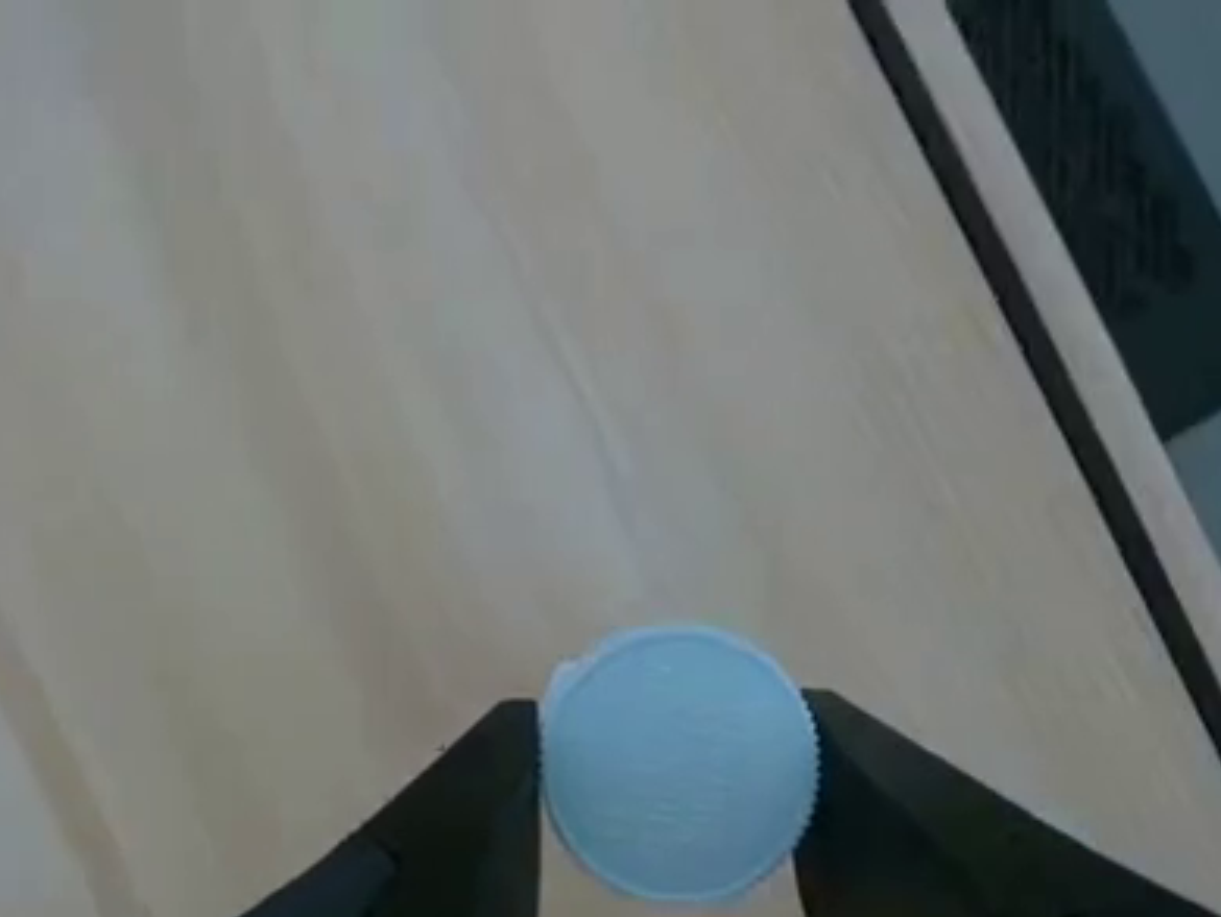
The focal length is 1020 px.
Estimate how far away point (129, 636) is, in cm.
18.3
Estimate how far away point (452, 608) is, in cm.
18.7
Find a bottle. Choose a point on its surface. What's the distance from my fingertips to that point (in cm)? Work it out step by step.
Where the fingertips would meet: pixel (656, 741), depth ≈ 10.9 cm
Bottle: pixel (677, 762), depth ≈ 9.3 cm
Forward = object depth - fingertip depth = 9.3 - 10.9 = -1.6 cm
Right of the fingertips ≈ 0.0 cm
Down from the fingertips ≈ -0.1 cm
Straight-line distance = √(forward² + right² + down²) = √((-1.6)² + 0.0² + (-0.1)²) = 1.6 cm
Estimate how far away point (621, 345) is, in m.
0.191
